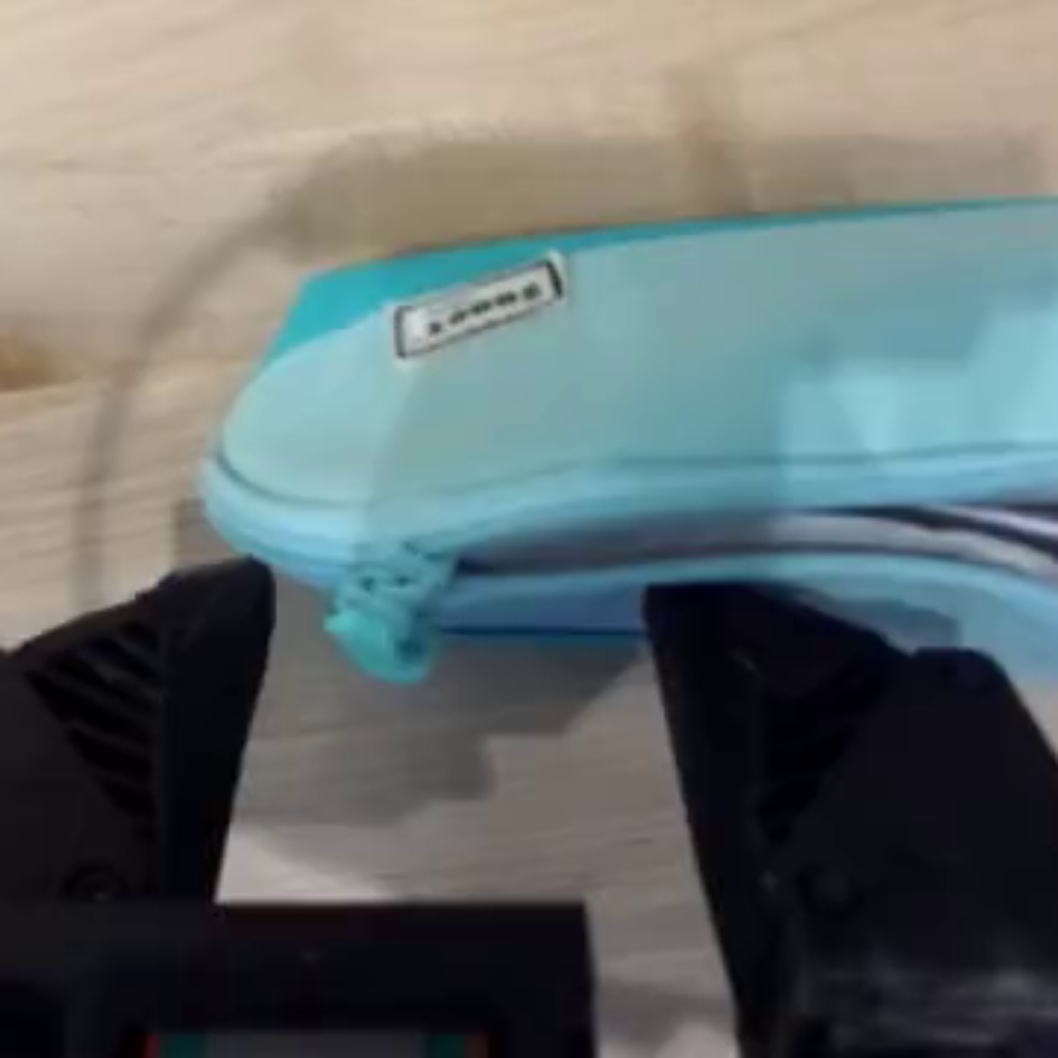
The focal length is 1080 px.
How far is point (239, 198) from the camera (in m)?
0.239
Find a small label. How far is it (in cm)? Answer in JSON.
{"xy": [471, 310], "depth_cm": 21.0}
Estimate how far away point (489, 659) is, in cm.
25.5
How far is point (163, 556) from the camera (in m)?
0.255
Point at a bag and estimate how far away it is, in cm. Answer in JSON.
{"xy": [553, 421], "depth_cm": 19.5}
